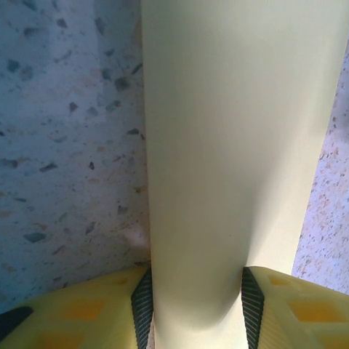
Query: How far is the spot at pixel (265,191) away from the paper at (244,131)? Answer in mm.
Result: 29 mm.
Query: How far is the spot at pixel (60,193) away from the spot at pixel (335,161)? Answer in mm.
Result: 121 mm.
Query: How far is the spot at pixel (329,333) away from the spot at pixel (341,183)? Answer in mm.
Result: 110 mm.
